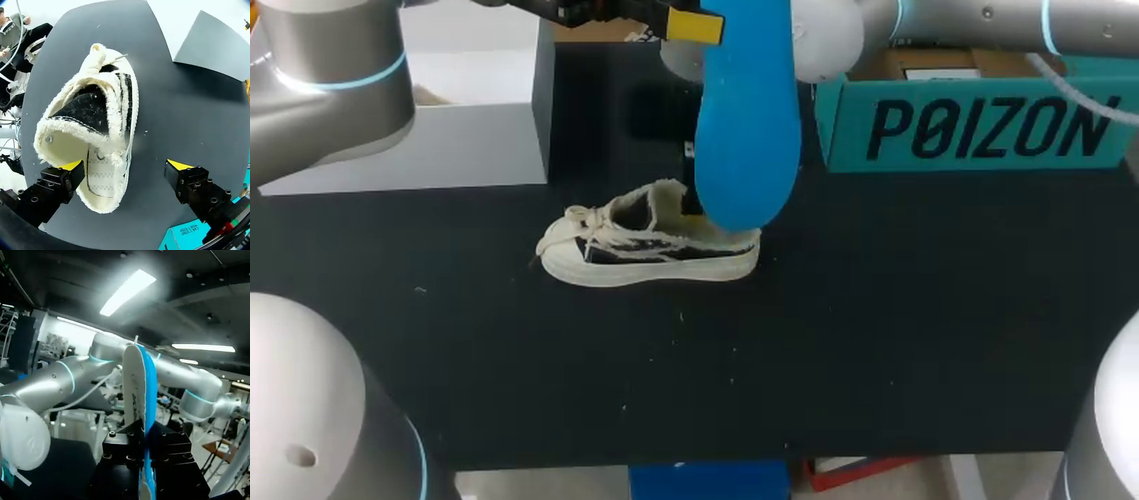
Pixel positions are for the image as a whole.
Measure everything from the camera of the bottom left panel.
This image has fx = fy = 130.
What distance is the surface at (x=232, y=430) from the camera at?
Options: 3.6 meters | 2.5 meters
2.5 meters
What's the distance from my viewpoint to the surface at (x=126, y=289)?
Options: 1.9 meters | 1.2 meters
1.9 meters
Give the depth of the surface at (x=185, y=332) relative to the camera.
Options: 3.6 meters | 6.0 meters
3.6 meters
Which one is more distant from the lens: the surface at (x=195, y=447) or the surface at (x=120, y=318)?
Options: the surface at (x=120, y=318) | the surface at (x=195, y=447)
the surface at (x=120, y=318)
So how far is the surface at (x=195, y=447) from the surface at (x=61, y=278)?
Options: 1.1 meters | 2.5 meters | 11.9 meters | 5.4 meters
5.4 meters
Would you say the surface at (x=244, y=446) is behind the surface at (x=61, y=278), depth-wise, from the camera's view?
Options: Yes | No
No
